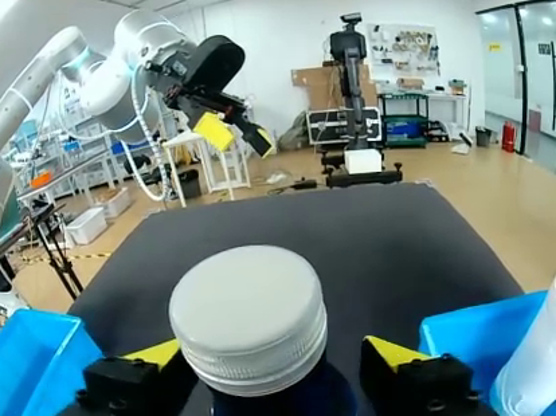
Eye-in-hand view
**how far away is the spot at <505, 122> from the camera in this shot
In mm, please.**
It's about 3139 millimeters away.

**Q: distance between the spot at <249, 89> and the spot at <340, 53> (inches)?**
It's about 81.8 inches.

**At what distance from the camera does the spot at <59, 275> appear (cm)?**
Estimated at 120.0 centimeters.

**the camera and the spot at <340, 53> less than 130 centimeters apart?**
No.

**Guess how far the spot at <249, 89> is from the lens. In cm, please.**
That's 388.8 centimeters.

